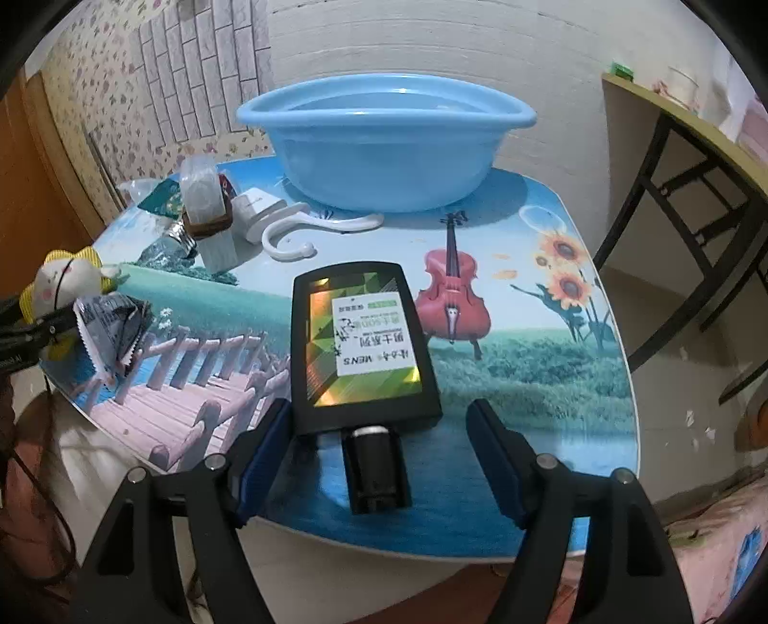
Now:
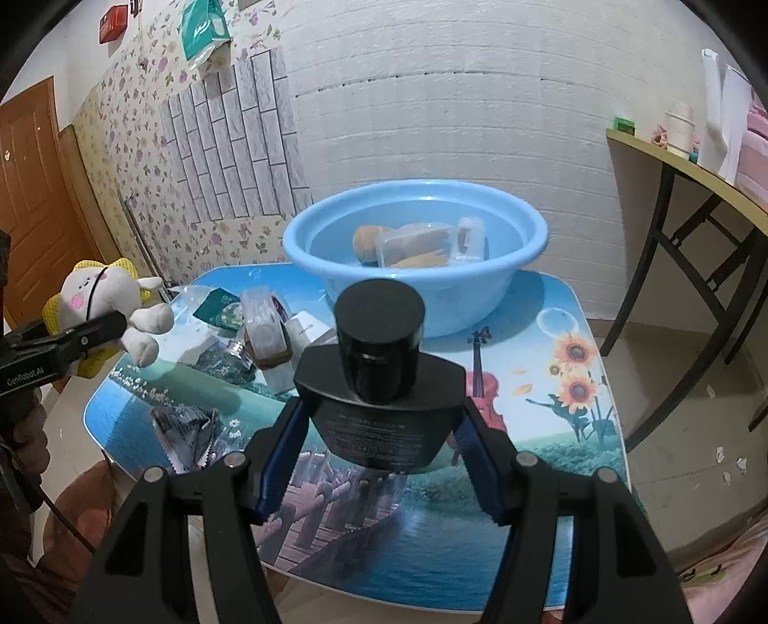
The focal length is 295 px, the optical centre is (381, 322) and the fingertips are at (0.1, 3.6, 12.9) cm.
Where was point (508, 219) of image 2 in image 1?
[490, 110]
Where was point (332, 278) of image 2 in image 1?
[289, 136]
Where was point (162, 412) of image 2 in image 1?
[87, 302]
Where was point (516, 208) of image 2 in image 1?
[500, 100]
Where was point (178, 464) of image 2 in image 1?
[100, 364]
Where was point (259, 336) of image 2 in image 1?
[194, 198]
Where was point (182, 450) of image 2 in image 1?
[104, 346]
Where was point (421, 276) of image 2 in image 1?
[389, 117]
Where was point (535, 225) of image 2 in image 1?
[521, 109]
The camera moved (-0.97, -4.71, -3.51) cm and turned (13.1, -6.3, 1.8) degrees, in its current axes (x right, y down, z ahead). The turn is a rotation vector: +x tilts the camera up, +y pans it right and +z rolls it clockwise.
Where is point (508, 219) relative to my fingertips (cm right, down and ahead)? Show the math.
Match in image 1: (490, 110)
Lens distortion: too large to triangulate
Depth ~ 29.3 cm
Right of the camera ~ 14.1 cm
Down from the camera ~ -11.5 cm
From the fingertips = (right, down, depth) - fingertips = (14.1, -11.5, 29.3) - (0.1, 3.6, 12.9) = (14.0, -15.1, 16.4) cm
Between the fingers? no
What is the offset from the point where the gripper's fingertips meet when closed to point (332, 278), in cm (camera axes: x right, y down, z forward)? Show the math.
Match in image 1: (289, 136)
Lens distortion: too large to triangulate
Depth ~ 19.7 cm
Right of the camera = (x - centre x) * depth / focal length = (332 - 381) * 19.7 / 295 = -3.3 cm
Down from the camera = (y - centre y) * depth / focal length = (278 - 322) * 19.7 / 295 = -2.9 cm
From the fingertips = (right, down, depth) - fingertips = (-3.3, -2.9, 19.7) - (0.1, 3.6, 12.9) = (-3.4, -6.5, 6.8) cm
Between the fingers? no
